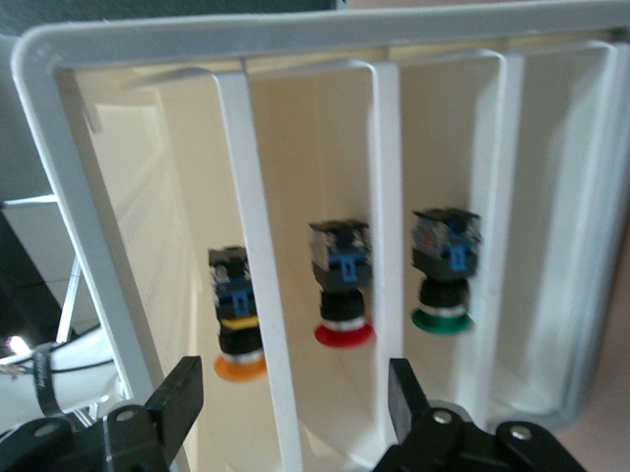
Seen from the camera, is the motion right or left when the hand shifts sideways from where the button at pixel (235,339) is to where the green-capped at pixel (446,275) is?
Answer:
right
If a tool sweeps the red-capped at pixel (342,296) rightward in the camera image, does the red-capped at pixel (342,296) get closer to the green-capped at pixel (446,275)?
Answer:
yes
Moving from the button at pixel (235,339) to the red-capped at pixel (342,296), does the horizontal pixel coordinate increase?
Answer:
yes
